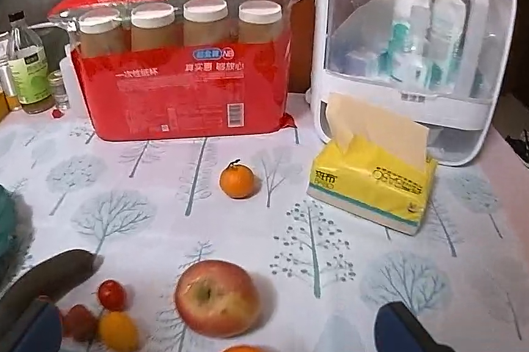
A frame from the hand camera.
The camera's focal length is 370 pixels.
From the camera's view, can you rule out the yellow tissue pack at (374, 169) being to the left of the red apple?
yes
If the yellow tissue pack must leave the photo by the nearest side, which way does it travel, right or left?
right
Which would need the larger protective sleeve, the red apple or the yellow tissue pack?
the yellow tissue pack
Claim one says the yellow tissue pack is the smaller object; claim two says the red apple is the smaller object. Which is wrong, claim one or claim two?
claim one
